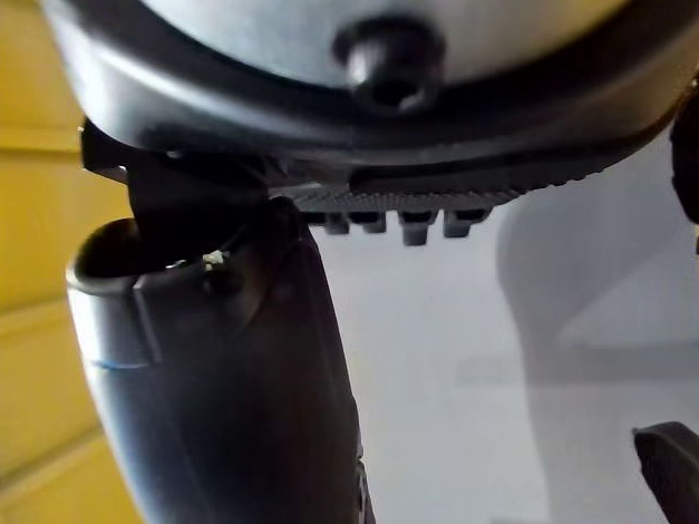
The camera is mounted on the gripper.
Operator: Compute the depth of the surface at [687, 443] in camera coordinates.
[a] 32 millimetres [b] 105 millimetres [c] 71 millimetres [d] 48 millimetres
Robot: [c]
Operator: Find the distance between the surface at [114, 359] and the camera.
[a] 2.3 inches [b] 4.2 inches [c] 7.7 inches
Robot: [a]
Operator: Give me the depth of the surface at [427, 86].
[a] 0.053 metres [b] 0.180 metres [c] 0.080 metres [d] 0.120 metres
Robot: [a]
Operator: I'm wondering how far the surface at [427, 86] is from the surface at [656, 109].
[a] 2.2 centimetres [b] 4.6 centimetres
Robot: [b]
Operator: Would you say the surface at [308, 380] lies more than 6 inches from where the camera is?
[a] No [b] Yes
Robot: [a]
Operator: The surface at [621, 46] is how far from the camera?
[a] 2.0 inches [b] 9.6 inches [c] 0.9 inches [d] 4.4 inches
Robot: [a]
